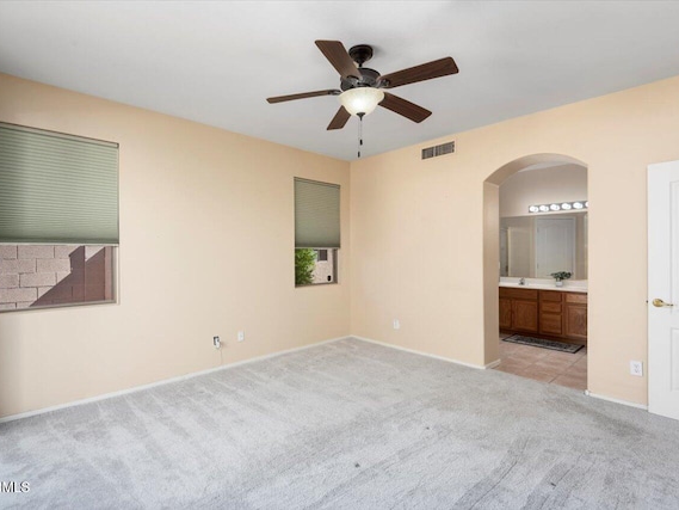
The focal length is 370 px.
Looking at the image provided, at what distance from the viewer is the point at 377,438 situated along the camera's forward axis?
104 inches

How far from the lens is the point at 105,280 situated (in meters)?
3.70

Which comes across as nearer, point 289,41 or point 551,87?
point 289,41

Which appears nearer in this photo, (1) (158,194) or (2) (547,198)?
(1) (158,194)

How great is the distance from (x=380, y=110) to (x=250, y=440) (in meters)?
3.15

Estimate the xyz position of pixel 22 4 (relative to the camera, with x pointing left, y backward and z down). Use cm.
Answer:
(185, -207, -146)

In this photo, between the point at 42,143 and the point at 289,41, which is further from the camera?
the point at 42,143

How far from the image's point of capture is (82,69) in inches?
110

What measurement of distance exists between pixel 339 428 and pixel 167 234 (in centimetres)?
254

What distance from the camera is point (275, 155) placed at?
15.5ft

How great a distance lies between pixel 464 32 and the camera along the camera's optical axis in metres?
2.44

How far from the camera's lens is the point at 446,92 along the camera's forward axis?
3298 millimetres

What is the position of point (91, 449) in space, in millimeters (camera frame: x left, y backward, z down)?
(1703, -2450, 1333)

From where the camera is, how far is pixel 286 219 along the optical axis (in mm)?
4869

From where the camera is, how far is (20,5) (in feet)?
6.82

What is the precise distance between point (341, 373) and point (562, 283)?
386cm

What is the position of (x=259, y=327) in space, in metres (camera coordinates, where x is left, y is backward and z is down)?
(1.01, -4.55, 0.91)

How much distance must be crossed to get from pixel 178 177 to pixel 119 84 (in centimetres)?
102

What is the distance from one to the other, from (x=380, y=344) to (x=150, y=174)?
3648mm

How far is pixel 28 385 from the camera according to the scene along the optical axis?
292 centimetres

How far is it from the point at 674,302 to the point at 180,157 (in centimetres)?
467

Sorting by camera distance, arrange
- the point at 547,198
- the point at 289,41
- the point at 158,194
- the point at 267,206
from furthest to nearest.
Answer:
the point at 547,198, the point at 267,206, the point at 158,194, the point at 289,41

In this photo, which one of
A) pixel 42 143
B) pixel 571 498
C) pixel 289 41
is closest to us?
pixel 571 498
